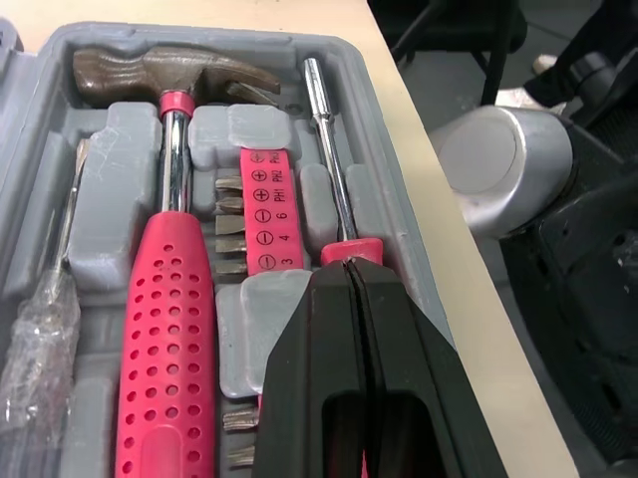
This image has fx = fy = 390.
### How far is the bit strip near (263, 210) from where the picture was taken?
That's 12.1 centimetres.

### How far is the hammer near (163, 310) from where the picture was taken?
That's 9.9 centimetres.

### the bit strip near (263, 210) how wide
I'd estimate 1.7 centimetres.

